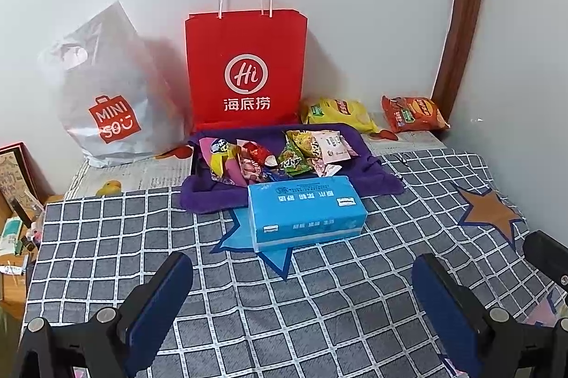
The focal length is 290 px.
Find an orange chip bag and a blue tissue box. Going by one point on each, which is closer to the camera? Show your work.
Orange chip bag: pixel (413, 112), depth ~ 71.6 cm
Blue tissue box: pixel (304, 212), depth ~ 37.1 cm
Compare the depths: 37.1 < 71.6
Answer: blue tissue box
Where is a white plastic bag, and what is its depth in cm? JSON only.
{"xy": [108, 96], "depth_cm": 41.3}
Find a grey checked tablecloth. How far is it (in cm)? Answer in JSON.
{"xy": [260, 317], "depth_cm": 29.8}
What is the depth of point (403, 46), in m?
0.672
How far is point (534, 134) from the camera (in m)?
0.492
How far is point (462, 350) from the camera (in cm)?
6.3
